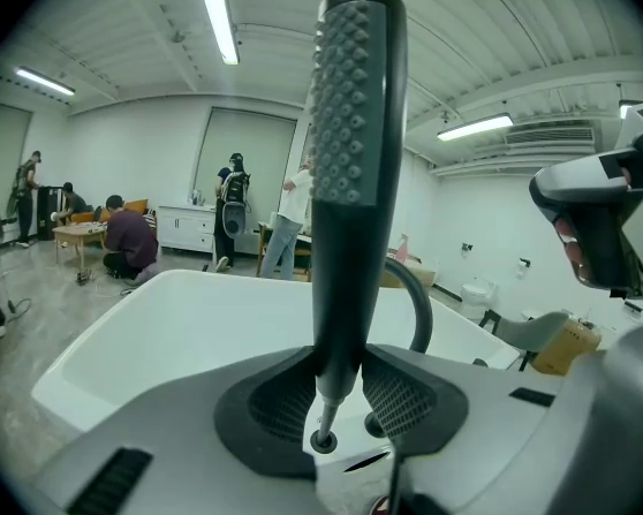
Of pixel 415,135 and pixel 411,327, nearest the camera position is pixel 411,327.
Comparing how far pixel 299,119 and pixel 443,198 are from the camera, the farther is pixel 443,198.
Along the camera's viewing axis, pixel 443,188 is 331 cm out.
